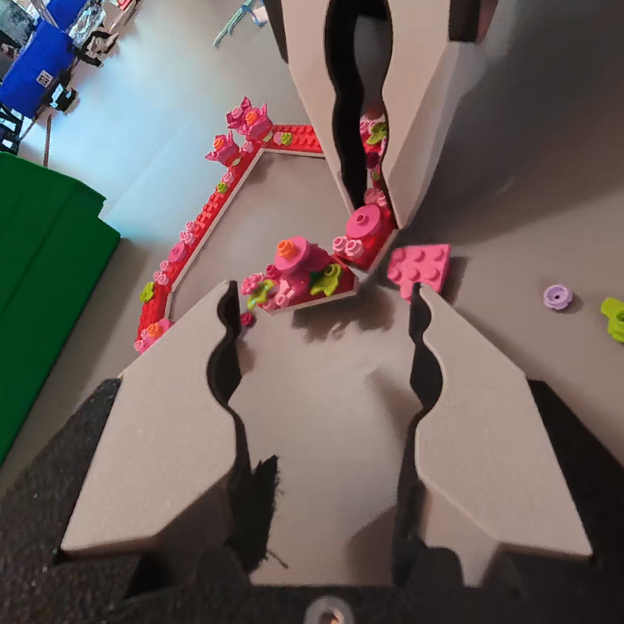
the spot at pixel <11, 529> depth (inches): 2.5
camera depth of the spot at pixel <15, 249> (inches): 12.8
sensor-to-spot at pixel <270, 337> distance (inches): 8.2
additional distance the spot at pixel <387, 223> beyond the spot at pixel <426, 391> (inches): 2.7
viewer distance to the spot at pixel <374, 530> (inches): 5.3
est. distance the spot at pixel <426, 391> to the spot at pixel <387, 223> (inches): 3.4
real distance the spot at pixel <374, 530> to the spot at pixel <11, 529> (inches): 4.1
